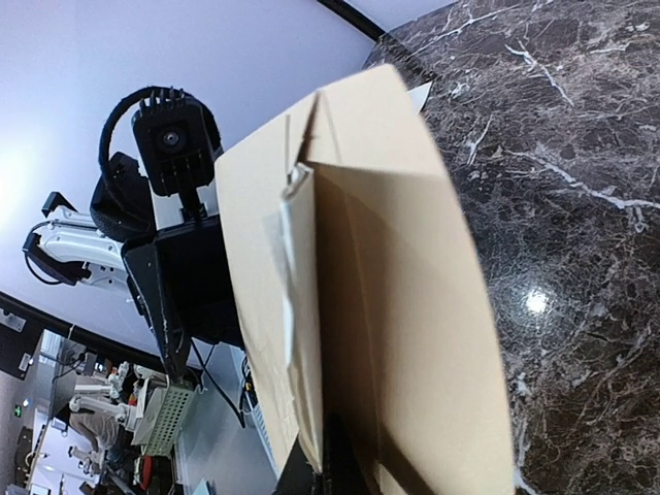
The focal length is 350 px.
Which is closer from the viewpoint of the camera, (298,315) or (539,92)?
(298,315)

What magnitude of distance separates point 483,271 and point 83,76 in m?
0.825

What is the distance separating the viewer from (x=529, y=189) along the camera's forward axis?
0.282 metres

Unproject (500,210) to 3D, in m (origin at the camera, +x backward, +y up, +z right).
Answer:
(-0.305, 0.035, 0.171)

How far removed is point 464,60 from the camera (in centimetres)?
43.9

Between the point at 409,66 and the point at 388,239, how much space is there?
2.046ft

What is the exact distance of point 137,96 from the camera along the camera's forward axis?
156 millimetres

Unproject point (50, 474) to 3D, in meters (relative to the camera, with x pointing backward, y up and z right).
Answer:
(-2.197, -2.163, -2.583)

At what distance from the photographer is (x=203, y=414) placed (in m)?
0.741

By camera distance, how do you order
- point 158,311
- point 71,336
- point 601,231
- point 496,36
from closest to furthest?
point 158,311
point 601,231
point 496,36
point 71,336

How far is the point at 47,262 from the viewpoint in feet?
1.210

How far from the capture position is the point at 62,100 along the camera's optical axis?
1.911 ft

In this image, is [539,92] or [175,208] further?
[539,92]

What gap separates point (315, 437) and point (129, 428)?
1454 millimetres

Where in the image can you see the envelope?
(414, 310)

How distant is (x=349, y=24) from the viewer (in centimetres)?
78.5

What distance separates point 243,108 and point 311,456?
787 mm

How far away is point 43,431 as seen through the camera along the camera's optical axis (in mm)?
2663
